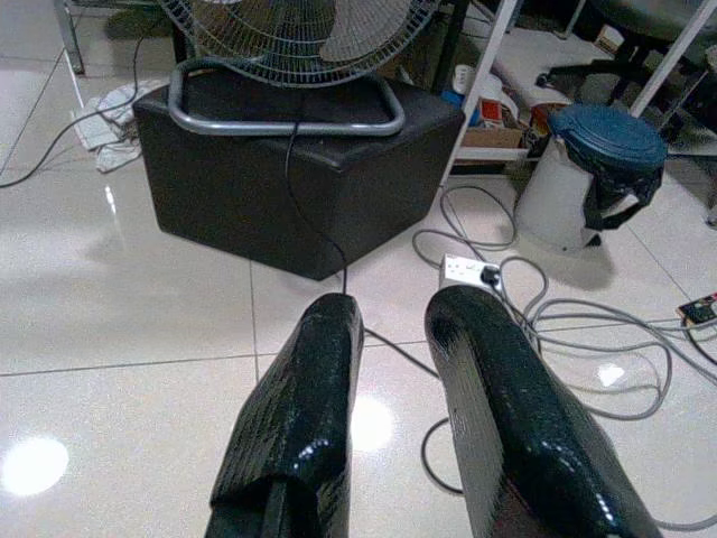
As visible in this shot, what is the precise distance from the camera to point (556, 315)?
106.5 centimetres

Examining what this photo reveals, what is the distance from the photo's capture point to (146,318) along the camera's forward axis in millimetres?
883

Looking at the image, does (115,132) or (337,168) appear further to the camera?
(115,132)

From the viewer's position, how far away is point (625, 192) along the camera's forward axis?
1.006 metres

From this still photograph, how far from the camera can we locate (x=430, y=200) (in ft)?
3.794

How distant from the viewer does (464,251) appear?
3.794 feet

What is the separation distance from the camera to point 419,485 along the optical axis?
30.25 inches

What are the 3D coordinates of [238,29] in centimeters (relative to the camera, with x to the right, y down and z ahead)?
(-19.5, -39.1, 72.7)

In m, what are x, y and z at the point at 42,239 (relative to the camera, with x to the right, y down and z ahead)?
(-0.670, -0.071, 0.957)

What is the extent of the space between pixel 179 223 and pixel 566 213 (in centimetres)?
90.9

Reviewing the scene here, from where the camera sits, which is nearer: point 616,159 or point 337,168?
point 337,168

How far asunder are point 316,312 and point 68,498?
796mm

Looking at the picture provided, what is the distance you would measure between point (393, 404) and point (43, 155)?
3.388ft

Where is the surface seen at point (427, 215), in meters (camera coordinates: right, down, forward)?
(0.181, -0.152, 1.223)

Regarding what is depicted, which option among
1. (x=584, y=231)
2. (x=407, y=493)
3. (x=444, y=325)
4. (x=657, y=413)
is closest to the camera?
(x=444, y=325)

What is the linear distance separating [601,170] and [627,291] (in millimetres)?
352

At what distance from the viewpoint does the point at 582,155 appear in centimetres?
100.8

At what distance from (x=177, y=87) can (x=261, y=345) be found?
0.493 metres

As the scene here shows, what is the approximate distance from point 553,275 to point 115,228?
104.9cm

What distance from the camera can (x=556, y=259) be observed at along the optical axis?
1.195 meters

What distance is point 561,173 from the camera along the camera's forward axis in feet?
3.521

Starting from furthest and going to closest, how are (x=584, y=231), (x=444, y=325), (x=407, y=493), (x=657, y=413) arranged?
(x=584, y=231) → (x=657, y=413) → (x=407, y=493) → (x=444, y=325)

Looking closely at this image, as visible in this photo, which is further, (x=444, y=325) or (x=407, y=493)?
(x=407, y=493)
